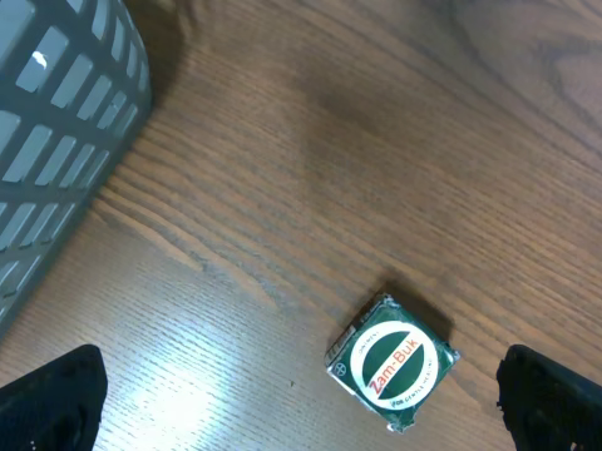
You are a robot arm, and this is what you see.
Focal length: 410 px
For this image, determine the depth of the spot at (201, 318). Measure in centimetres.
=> 28.7 cm
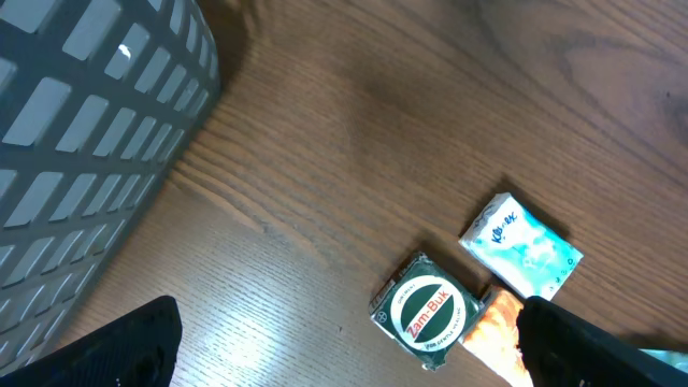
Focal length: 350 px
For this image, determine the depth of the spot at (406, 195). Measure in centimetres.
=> 28.8 cm
